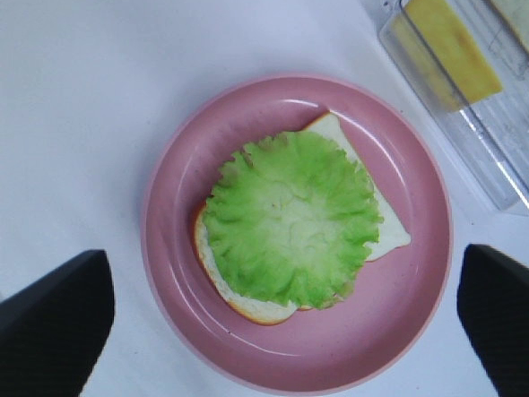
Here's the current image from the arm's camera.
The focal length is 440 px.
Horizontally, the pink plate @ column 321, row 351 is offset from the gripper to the right.
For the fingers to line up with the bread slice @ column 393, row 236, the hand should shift 0.078 metres right.
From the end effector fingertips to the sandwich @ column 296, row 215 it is 0.175 metres.
